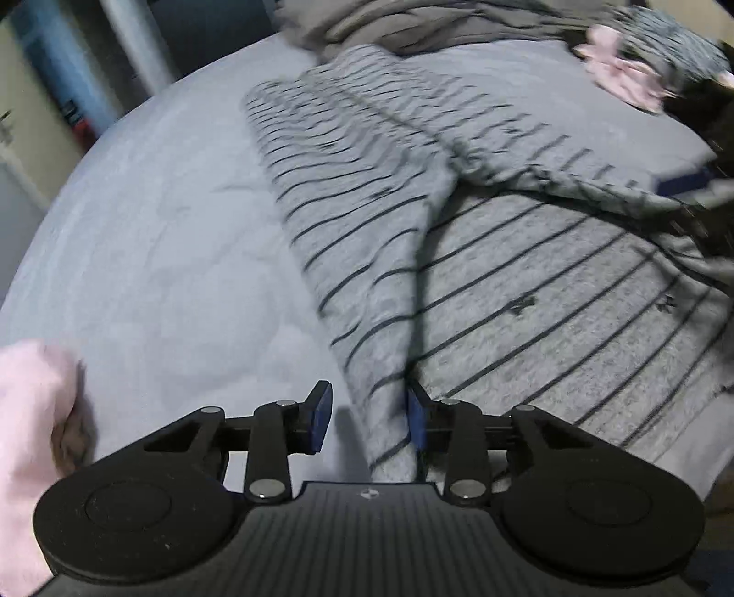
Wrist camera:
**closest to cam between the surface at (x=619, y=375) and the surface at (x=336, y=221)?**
the surface at (x=619, y=375)

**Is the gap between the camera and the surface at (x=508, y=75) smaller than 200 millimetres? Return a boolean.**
false

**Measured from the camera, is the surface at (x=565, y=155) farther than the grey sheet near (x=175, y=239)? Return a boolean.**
false

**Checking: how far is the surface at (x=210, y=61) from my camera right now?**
1722 millimetres

